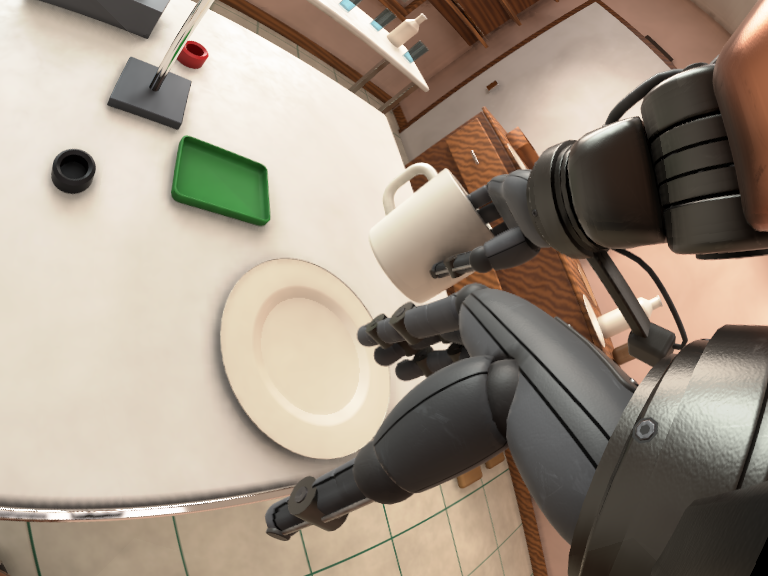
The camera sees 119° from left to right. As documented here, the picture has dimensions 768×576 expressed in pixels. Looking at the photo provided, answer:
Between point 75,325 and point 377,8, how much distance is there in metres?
3.081

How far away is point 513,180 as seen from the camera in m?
0.201

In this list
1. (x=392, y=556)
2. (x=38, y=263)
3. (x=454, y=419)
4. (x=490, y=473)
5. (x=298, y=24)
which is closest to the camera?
(x=454, y=419)

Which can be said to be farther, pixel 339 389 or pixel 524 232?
pixel 339 389

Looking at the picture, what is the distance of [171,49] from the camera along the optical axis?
1.060 feet

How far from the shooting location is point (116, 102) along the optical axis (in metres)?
0.317

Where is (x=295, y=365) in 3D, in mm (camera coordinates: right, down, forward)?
(-96, 84, 386)

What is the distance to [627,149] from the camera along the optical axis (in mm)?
125

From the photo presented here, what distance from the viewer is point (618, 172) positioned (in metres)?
0.129

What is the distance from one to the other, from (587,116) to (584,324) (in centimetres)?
154.8

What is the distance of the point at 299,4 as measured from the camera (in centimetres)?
216.2

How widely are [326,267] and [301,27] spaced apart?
9.190 ft

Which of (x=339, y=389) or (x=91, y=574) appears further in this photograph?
(x=91, y=574)

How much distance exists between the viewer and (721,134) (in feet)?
0.264

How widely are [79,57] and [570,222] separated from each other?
0.566m

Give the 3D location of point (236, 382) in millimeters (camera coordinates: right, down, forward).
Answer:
(-137, 88, 316)

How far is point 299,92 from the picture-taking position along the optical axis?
66.0 centimetres

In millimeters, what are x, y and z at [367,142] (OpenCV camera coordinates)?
(-37, -327, 785)

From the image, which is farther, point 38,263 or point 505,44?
point 505,44

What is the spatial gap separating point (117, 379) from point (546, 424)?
31.0 cm

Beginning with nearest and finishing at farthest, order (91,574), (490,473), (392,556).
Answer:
(91,574), (392,556), (490,473)

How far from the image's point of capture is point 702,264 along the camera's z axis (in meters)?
1.527

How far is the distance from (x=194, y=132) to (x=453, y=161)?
5.655ft
